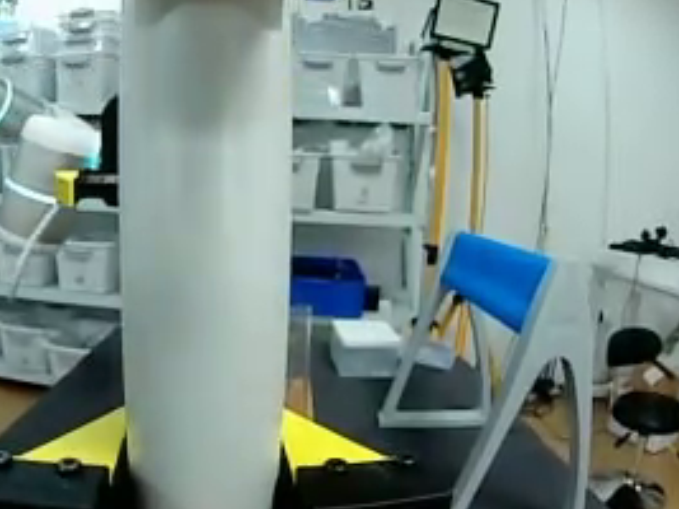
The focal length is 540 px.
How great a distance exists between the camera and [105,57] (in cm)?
200.4

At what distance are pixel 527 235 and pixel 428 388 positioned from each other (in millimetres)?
2203

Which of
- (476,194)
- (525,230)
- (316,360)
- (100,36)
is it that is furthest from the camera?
(525,230)

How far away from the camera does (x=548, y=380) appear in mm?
2910

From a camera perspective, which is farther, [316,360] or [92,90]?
[92,90]

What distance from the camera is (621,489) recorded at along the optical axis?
68.24 inches

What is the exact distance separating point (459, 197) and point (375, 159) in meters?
0.800

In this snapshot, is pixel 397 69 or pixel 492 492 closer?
pixel 492 492

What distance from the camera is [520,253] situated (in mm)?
487

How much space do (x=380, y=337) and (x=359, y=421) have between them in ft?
0.689

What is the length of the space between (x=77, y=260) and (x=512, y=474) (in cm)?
204.4

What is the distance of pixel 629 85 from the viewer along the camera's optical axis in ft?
9.282

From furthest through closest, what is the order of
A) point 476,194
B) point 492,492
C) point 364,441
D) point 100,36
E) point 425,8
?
point 425,8 > point 476,194 > point 100,36 > point 364,441 > point 492,492

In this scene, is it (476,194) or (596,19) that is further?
(596,19)

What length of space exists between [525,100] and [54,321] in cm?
271.5

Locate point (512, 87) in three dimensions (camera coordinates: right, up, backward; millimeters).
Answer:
(982, 871, -2743)

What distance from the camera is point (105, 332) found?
2.316 meters

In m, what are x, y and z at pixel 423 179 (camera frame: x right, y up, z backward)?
(0.415, 0.355, -2.579)

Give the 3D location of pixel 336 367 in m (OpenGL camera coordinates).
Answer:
(0.000, -0.196, -0.924)

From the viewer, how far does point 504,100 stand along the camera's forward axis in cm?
274.5

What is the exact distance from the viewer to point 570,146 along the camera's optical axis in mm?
2822

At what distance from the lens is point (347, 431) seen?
688mm

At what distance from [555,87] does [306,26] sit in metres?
1.437
